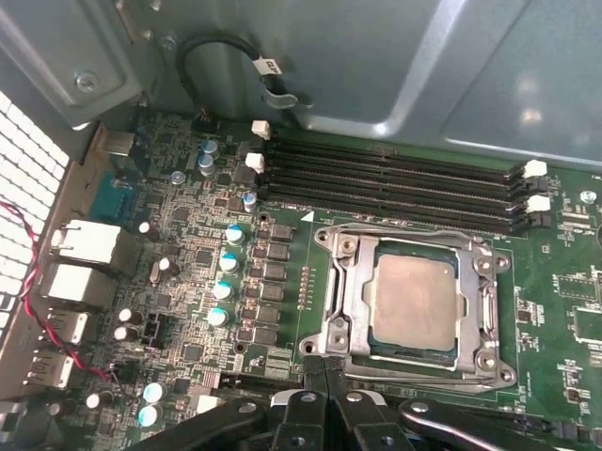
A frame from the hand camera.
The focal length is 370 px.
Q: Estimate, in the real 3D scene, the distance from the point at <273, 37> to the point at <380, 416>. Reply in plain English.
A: roughly 153 mm
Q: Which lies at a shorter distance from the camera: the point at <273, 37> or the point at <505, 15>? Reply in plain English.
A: It looks like the point at <505, 15> is nearer.
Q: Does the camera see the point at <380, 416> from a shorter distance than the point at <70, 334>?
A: Yes
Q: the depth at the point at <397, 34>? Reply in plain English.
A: 153 mm.
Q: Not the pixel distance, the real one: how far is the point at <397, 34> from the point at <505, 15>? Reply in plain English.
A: Estimated: 39 mm.
